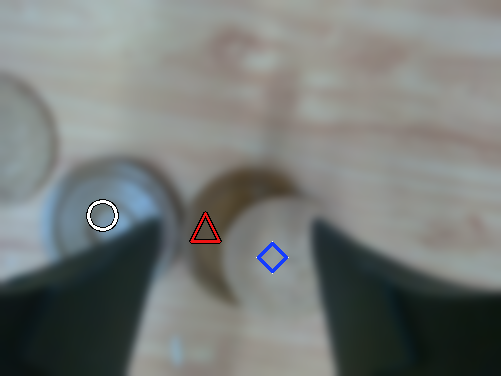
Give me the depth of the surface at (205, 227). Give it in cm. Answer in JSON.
{"estimate_cm": 24.1}
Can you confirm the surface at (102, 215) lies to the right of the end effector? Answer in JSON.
{"estimate": false}
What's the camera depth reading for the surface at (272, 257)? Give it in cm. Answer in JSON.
{"estimate_cm": 24.0}
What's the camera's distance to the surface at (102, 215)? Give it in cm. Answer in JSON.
{"estimate_cm": 24.1}
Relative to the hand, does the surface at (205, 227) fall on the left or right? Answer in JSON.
{"estimate": "left"}
